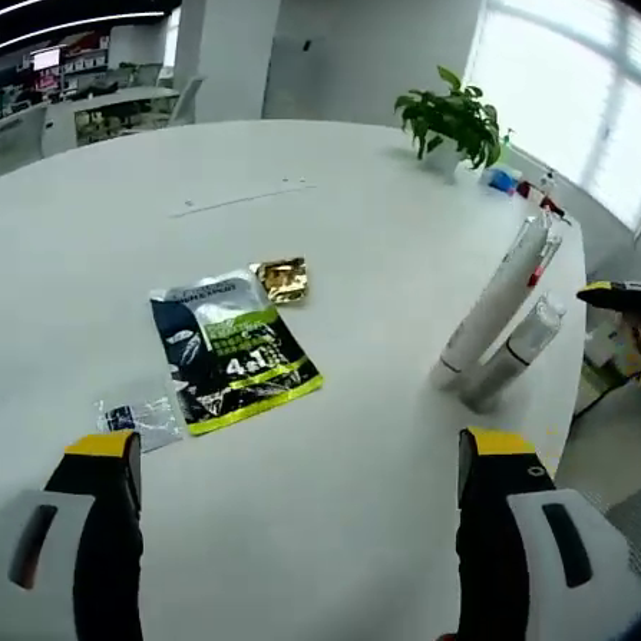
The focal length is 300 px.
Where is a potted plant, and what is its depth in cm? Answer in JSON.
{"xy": [455, 118], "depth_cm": 70.5}
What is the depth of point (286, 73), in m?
2.821
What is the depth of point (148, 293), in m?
0.295
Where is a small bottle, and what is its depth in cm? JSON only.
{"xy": [518, 350], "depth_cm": 19.1}
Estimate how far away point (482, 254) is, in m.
0.489
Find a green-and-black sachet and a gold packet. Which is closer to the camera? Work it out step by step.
Green-and-black sachet: pixel (230, 353), depth ≈ 25.8 cm
Gold packet: pixel (281, 278), depth ≈ 33.1 cm
Compare the depths: 25.8 < 33.1
Answer: green-and-black sachet
